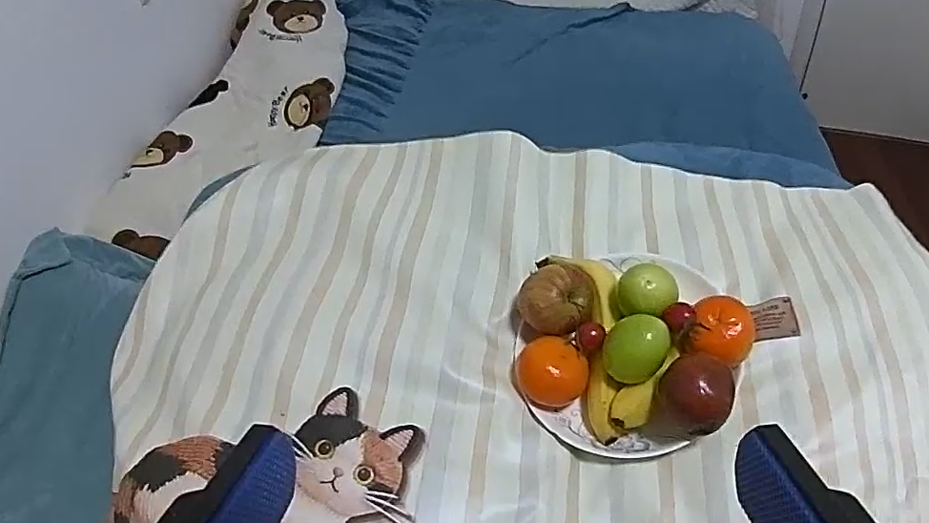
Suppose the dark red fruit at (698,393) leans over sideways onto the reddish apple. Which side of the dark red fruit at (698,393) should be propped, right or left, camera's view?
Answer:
Left
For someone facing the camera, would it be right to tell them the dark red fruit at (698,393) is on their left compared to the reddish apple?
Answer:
Yes
